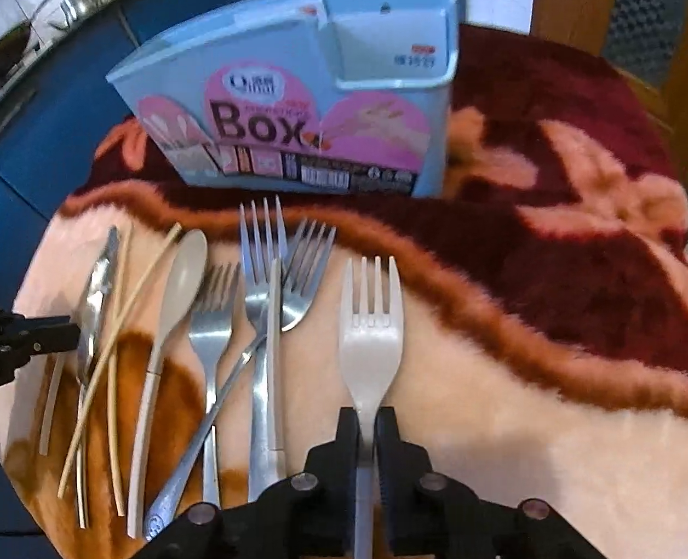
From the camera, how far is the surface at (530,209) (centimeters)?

15.5 centimeters

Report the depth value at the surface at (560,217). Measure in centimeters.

14.9 centimeters

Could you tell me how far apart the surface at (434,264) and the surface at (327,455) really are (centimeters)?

9.8 centimeters

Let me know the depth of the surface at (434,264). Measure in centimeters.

15.0 centimeters

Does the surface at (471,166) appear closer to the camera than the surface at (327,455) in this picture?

No

